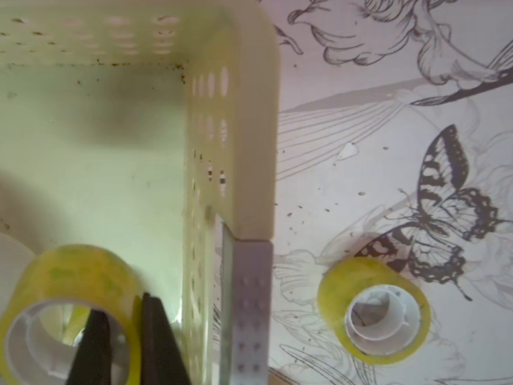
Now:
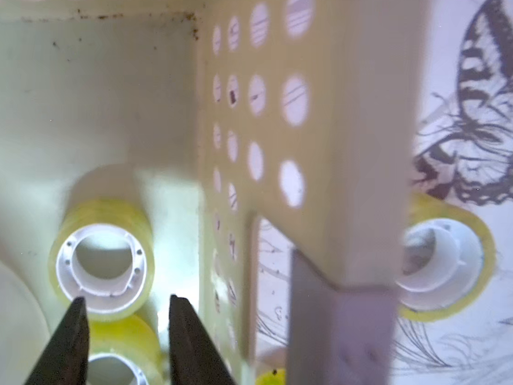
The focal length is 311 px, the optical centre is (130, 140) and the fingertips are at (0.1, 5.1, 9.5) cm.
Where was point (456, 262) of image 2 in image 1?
[401, 322]
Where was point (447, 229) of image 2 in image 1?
[397, 294]
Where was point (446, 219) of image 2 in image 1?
[396, 287]
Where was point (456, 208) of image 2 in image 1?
[405, 279]
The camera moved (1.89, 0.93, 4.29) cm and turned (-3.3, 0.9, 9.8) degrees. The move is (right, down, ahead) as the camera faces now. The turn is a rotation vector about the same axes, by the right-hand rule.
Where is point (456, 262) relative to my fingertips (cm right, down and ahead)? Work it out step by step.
Same point in image 1: (401, 322)
Lens distortion: small
With the camera's turn undone = (401, 322) rotated by (3.3, -0.9, -9.8) degrees = (410, 251)
Disparity in x = 410 - 456 = -46 px
Pixels from centre = 410 - 130 = 280 px
Depth = (focal length × move right - pixels from centre × move ahead) / disparity = (311 × 1.89 - 280 × 4.29) / (-46) = (587.79 - 1201.2) / (-46) = -613.41 / (-46) = 13.3 cm
Right of the camera ≈ 14.0 cm
Down from the camera ≈ 4.9 cm
From the fingertips = (right, down, depth) - fingertips = (14.0, 4.9, 13.3) - (0.1, 5.1, 9.5) = (13.9, -0.2, 3.8) cm
Between the fingers? no
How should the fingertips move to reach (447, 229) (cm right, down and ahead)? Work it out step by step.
Same point in image 1: (397, 294)
Lens distortion: small
With the camera's turn undone = (397, 294) rotated by (3.3, -0.9, -9.8) degrees = (403, 225)
Disparity in x = 403 - 447 = -44 px
Pixels from centre = 403 - 130 = 273 px
Depth = (focal length × move right - pixels from centre × move ahead) / disparity = (311 × 1.89 - 273 × 4.29) / (-44) = (587.79 - 1171.17) / (-44) = -583.38 / (-44) = 13.3 cm
Right of the camera ≈ 13.6 cm
Down from the camera ≈ 3.5 cm
From the fingertips = (right, down, depth) - fingertips = (13.6, 3.5, 13.3) - (0.1, 5.1, 9.5) = (13.5, -1.6, 3.8) cm
Between the fingers? no
